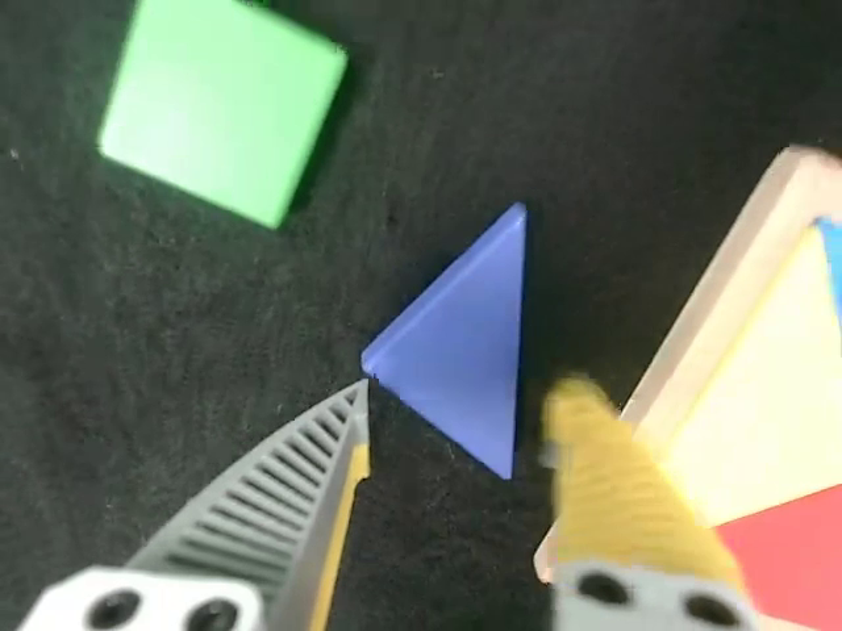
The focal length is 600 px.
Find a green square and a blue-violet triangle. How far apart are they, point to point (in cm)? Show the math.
Green square: at (225, 107), depth ≈ 10.3 cm
Blue-violet triangle: at (461, 345), depth ≈ 12.6 cm
Gap across the image ≈ 6.0 cm
Depth gap = 12.6 - 10.3 = 2.3 cm
Total distance = √(gap across the image² + depth gap²) = √(6.0² + 2.3²) = 6.4 cm
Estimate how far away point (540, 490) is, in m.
0.15
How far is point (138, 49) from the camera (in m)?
0.10
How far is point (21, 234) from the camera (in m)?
0.12
